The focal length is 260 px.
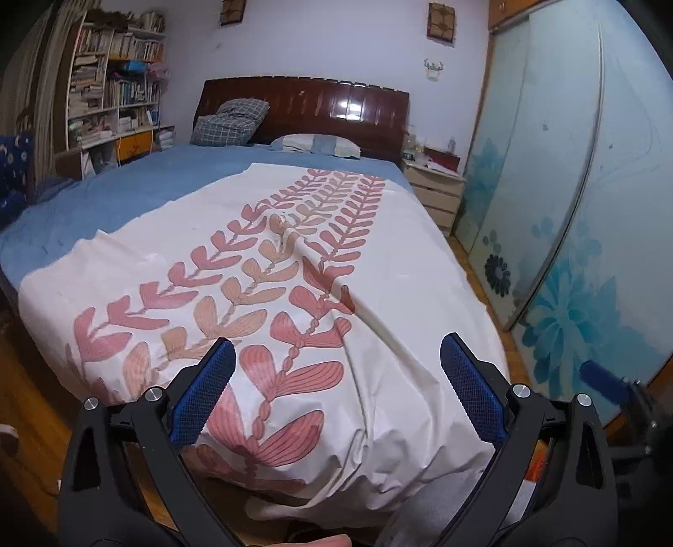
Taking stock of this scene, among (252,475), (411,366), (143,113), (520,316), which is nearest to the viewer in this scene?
(252,475)

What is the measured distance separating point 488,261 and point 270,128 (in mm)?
1895

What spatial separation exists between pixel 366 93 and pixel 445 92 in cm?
69.2

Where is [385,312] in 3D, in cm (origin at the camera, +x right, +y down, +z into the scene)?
(6.4, 5.6, 33.7)

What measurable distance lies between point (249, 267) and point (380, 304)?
0.772 ft

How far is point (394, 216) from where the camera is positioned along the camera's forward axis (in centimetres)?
74.3

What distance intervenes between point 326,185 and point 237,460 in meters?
0.944

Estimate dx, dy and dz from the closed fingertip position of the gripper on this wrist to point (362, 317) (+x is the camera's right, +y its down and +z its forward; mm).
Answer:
(31, 23, 182)

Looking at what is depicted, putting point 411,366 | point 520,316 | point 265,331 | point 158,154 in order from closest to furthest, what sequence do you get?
point 411,366 → point 265,331 → point 520,316 → point 158,154

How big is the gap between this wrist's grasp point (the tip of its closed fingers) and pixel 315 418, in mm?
100

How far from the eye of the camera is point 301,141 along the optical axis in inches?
66.51

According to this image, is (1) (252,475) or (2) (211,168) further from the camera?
(2) (211,168)

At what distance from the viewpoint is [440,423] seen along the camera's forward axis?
0.192m

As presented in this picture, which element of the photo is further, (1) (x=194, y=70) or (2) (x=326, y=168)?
(1) (x=194, y=70)

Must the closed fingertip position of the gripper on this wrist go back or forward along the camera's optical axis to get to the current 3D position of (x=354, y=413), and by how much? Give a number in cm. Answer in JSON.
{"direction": "forward", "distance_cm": 6.0}

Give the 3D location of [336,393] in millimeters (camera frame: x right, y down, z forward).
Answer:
(-1, 107, 207)

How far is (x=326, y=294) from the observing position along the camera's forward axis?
1.227 ft

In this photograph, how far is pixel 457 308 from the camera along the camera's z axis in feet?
1.258

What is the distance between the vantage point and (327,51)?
1612 mm

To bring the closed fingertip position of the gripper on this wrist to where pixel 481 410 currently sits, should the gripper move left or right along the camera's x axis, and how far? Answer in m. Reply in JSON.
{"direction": "right", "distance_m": 0.052}

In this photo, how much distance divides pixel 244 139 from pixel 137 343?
73.33 inches

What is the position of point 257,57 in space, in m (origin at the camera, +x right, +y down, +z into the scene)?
(-0.716, -1.905, 1.658)

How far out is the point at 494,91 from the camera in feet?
4.536

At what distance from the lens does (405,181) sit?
53.74 inches

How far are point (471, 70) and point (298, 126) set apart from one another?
1616mm

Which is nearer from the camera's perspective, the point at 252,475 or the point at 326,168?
the point at 252,475

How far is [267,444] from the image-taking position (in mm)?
167
